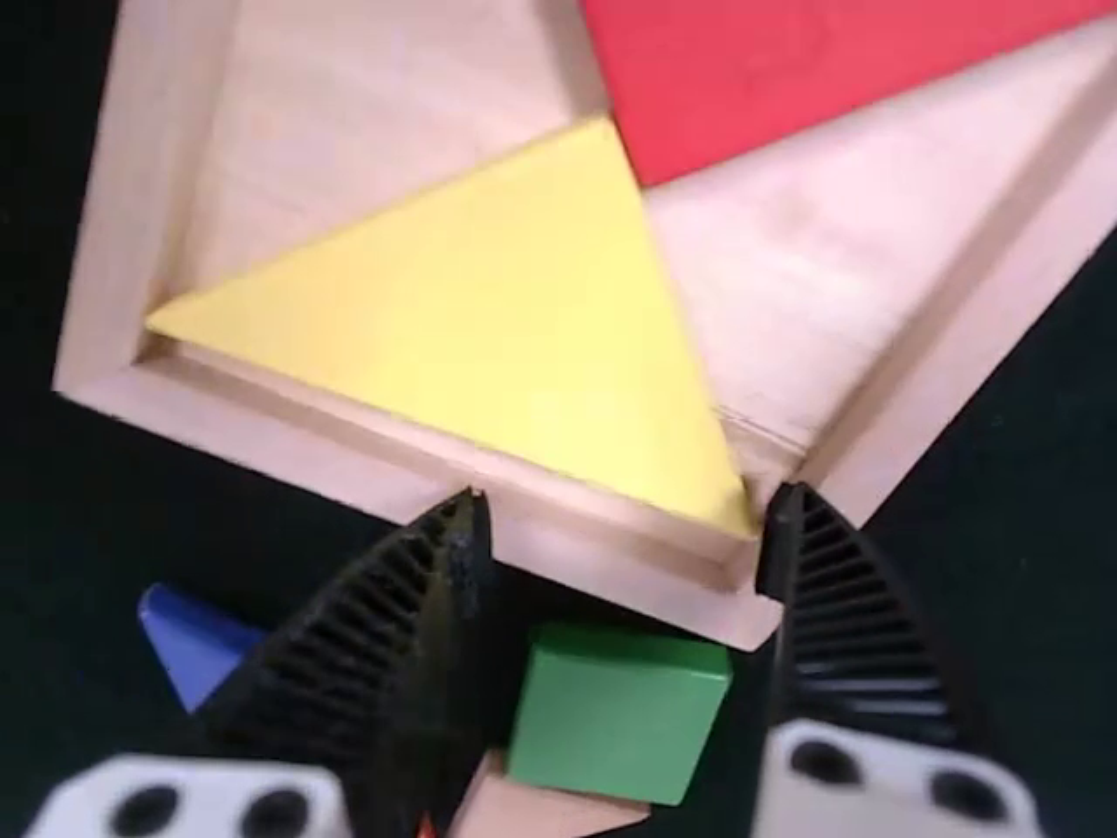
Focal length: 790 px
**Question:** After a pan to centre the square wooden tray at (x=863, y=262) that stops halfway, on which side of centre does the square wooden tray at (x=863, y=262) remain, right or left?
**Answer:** Right

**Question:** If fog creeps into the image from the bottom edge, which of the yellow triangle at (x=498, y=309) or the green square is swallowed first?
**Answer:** The green square

